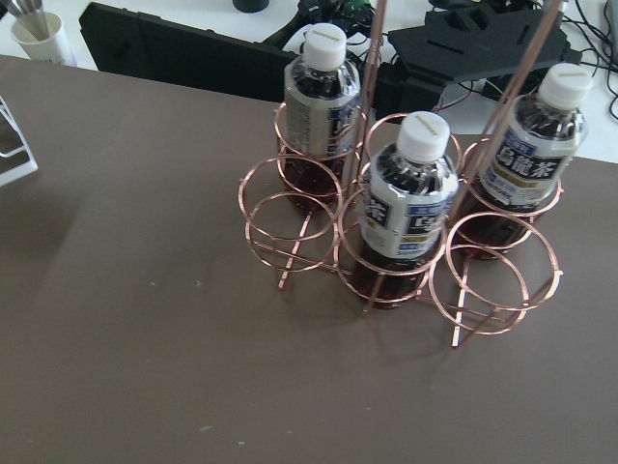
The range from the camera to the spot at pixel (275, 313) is 44.7 cm.
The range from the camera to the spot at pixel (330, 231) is 49.4 cm.
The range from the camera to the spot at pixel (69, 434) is 38.8 cm.
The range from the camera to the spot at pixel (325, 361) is 42.6 cm.
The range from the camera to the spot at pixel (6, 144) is 51.9 cm.
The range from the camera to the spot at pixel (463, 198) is 40.9 cm.
